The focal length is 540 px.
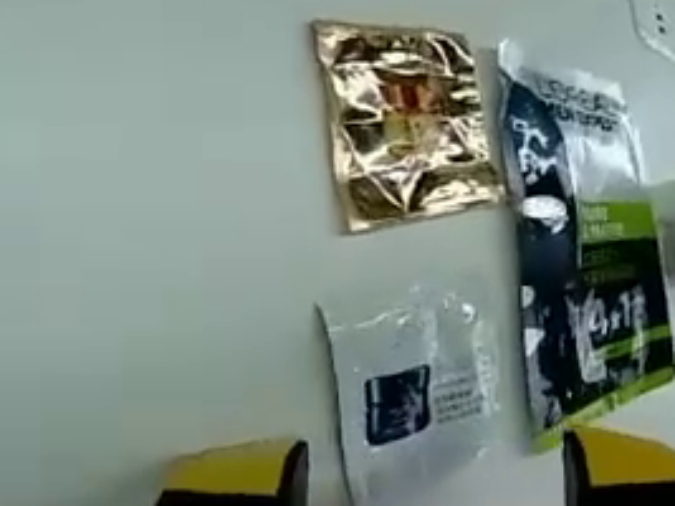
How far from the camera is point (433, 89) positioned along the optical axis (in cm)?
16.8

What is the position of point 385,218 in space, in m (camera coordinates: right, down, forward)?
(0.014, -0.010, 0.154)

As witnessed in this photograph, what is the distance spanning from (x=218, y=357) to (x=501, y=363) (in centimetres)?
10.3

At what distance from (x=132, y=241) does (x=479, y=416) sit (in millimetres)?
125

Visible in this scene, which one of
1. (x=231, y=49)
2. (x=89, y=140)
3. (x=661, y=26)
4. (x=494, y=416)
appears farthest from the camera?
(x=661, y=26)

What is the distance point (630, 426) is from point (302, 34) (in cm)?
23.4

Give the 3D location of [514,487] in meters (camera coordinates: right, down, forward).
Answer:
(0.063, 0.091, 0.182)

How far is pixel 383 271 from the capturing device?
0.16 metres

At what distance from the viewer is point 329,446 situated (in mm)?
143

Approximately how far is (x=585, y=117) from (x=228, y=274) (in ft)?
0.58

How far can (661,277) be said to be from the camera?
0.23 meters

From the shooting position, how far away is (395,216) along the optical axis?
15.7 centimetres

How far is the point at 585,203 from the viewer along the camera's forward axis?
0.21 metres

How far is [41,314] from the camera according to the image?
0.11m

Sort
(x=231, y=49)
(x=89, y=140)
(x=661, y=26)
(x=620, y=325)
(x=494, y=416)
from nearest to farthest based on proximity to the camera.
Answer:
(x=89, y=140)
(x=231, y=49)
(x=494, y=416)
(x=620, y=325)
(x=661, y=26)

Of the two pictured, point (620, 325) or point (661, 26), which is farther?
point (661, 26)

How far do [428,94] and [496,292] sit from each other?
73 mm

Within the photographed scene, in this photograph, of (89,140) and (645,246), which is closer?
(89,140)

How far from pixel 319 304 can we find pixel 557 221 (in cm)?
10.4

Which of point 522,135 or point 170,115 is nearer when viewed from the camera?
point 170,115

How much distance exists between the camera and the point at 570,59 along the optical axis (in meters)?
0.23

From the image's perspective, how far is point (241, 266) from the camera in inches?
5.29

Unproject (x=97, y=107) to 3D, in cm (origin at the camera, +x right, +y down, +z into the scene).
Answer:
(-5.9, -3.3, 11.6)
